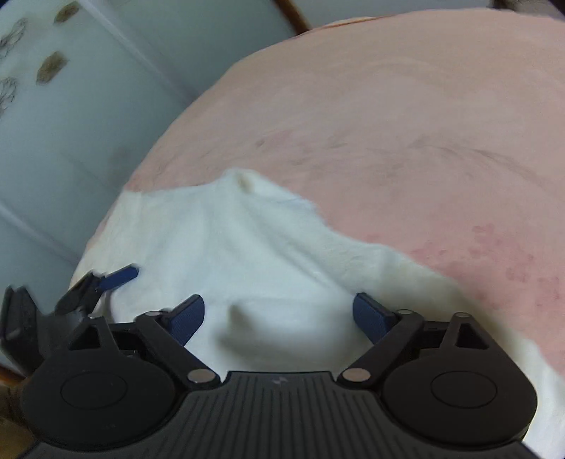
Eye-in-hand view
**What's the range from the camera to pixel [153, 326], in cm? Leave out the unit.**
8.0

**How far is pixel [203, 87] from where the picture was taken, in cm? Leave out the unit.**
94.3

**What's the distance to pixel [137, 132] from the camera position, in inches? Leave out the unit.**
32.0

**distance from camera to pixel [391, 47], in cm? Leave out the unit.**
24.5

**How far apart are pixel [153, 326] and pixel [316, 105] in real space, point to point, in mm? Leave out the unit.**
264

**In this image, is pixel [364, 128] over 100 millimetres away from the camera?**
yes

